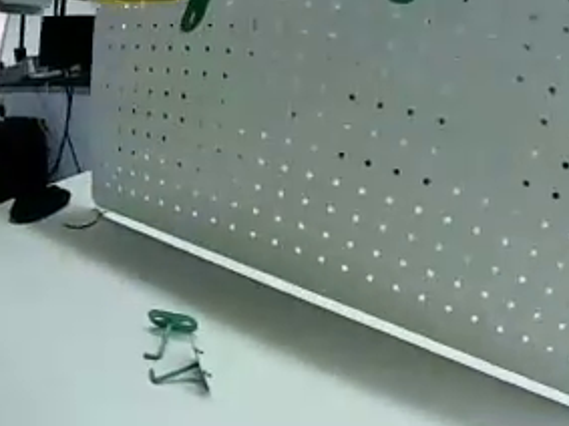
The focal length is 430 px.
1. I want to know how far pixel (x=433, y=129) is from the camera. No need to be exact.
32 centimeters
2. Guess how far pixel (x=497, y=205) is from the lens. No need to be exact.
31 centimeters
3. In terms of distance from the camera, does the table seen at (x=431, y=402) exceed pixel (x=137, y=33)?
no
